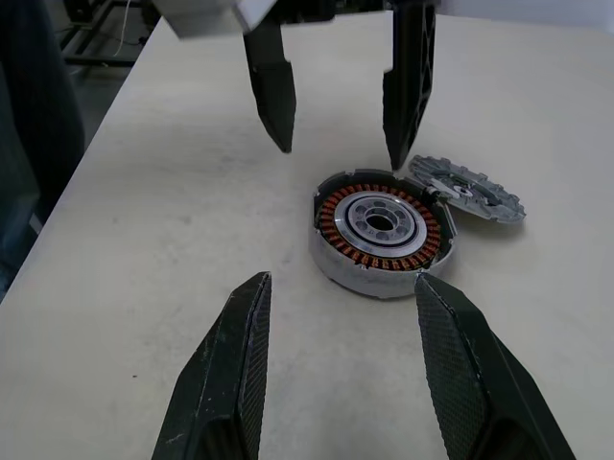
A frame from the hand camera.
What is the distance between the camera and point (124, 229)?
0.236 m
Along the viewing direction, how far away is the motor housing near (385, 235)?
0.219 m
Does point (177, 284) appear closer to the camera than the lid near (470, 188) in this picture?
Yes
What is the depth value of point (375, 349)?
0.189 m
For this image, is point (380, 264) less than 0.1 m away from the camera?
No
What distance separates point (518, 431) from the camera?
0.058 m
